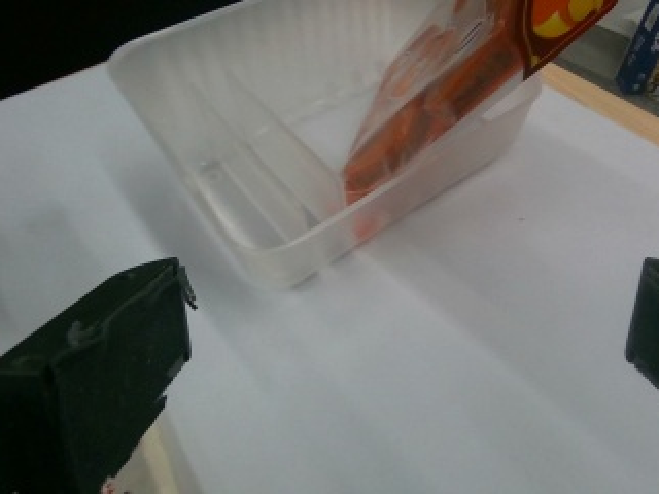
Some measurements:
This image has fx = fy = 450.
Checking: how far is the spot at pixel (x=62, y=472) from my camera right now?
A) 1.6 cm B) 3.1 cm C) 11.2 cm D) 5.9 cm
Answer: D)
Depth of the spot at pixel (x=487, y=324) from the viewer?
A) 15.3 cm B) 23.6 cm C) 36.3 cm D) 55.8 cm
Answer: B)
How far off is the spot at pixel (x=583, y=293) from whoever took this picture?
A) 34.5 cm B) 24.2 cm
Answer: B)
Kindly provide the distance between the spot at pixel (x=647, y=307) and the spot at pixel (x=62, y=472).
A) 9.4 cm B) 6.0 cm C) 2.4 cm D) 3.8 cm
Answer: A)
What is the distance between the camera and the spot at pixel (x=340, y=431)?
A) 5.7 cm B) 10.9 cm C) 2.9 cm D) 21.1 cm
Answer: D)
Say whether the spot at pixel (x=647, y=307) is located less than 4 cm from the camera that shot this.
A) Yes B) No
Answer: B)
Looking at this photo, what's the depth of the spot at pixel (x=299, y=58)?
A) 32.0 cm B) 16.8 cm
Answer: A)
